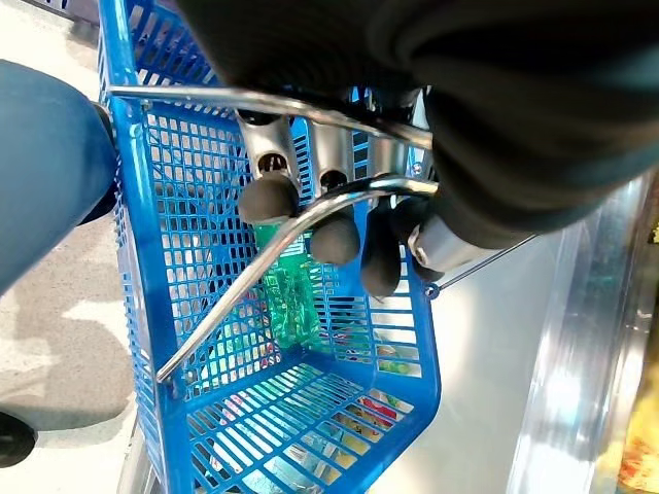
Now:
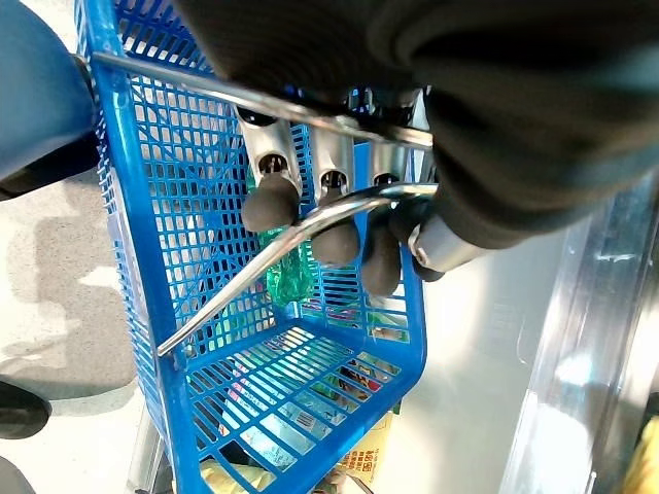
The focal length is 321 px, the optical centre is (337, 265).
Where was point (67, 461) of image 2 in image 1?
[49, 492]
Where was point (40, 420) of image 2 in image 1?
[25, 446]
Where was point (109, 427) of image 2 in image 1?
[95, 456]
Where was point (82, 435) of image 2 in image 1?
[67, 465]
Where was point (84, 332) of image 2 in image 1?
[76, 357]
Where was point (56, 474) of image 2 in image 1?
out of view
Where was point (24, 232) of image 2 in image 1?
hidden
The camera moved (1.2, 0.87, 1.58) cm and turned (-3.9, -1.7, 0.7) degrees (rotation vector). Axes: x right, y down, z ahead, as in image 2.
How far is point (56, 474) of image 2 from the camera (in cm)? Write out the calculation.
Match in image 1: out of view, so can't triangulate
Depth ≈ 69.6 cm
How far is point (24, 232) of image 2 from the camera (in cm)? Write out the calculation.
Match in image 1: hidden, so can't triangulate
Depth ≈ 56.9 cm
